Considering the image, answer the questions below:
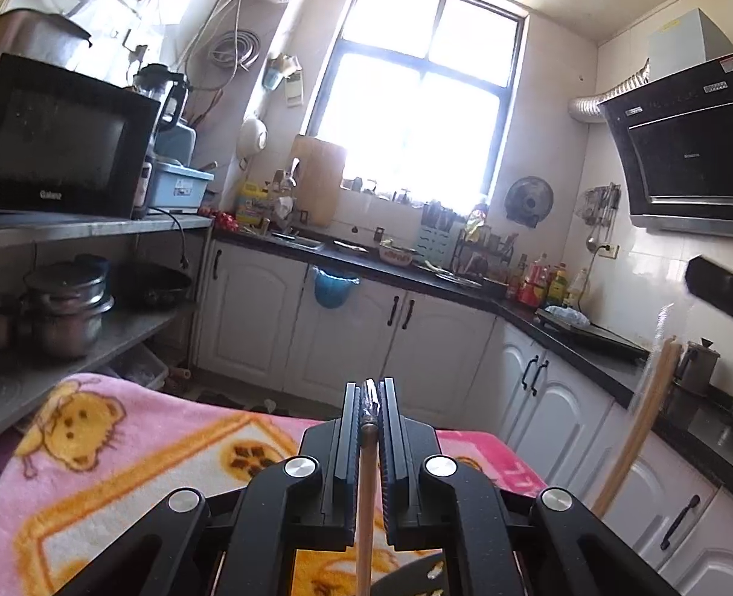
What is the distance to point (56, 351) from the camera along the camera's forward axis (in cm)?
65.6

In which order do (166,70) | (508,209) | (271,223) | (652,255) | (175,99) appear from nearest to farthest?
(166,70) → (175,99) → (652,255) → (271,223) → (508,209)

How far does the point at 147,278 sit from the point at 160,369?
0.367 m

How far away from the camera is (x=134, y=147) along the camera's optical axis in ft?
1.959

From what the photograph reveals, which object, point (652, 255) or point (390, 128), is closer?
point (652, 255)

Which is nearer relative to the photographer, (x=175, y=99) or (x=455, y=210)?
(x=175, y=99)

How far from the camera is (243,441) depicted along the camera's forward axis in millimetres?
488

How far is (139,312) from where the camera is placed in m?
1.127

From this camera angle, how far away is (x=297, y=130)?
1.898 metres

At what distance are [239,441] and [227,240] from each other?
1.129 metres

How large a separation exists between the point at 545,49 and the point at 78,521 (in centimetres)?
287.6

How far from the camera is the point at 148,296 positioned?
1.070 meters

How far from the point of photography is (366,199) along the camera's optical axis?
79.44 inches

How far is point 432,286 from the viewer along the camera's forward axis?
1512 mm

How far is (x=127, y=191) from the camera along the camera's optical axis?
61.7cm

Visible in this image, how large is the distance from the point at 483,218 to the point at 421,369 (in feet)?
3.071

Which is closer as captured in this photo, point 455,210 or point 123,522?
point 123,522

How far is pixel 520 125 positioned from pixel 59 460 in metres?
2.419

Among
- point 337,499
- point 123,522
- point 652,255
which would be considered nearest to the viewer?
point 337,499

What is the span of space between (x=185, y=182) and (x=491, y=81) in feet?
6.271

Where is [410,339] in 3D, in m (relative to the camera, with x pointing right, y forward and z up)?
(0.184, 1.551, -0.171)

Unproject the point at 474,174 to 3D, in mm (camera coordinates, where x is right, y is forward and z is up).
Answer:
(644, 2081, 742)

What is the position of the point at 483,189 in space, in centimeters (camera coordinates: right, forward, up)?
(69.6, 208.7, 64.8)
